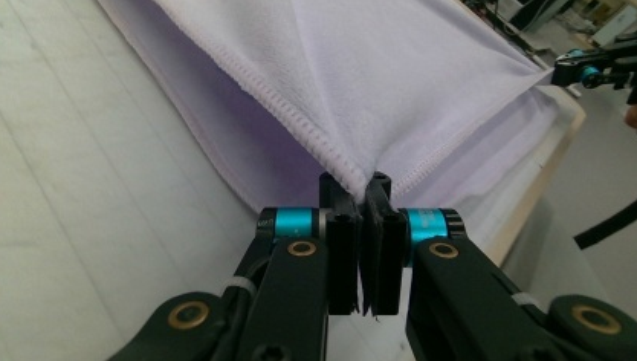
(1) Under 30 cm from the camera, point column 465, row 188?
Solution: yes
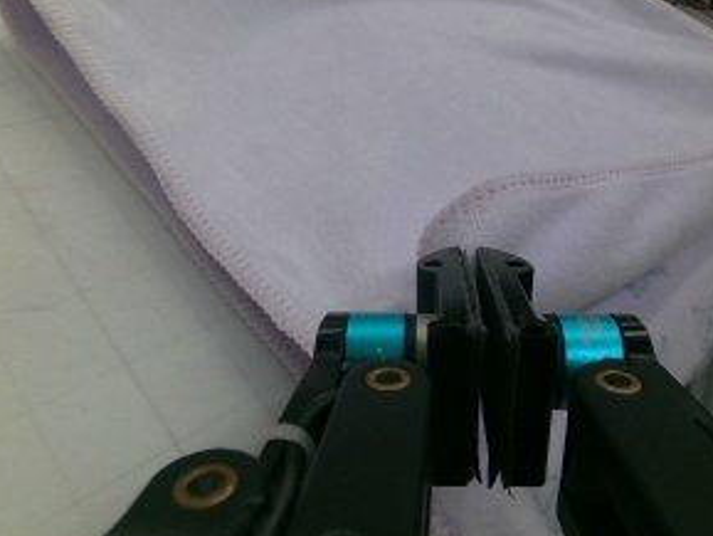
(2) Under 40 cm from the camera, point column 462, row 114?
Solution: yes
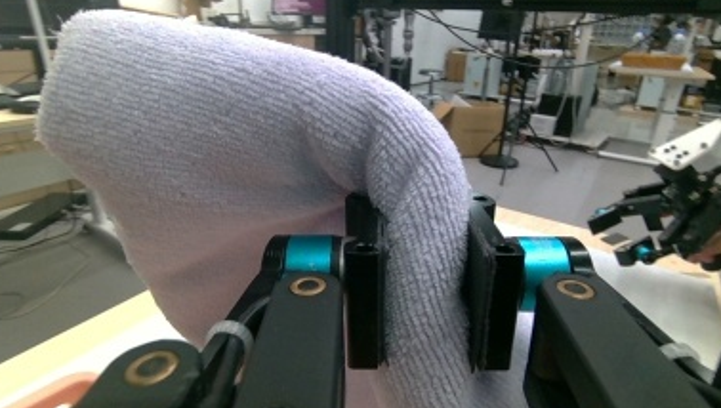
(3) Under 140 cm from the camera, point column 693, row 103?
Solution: no
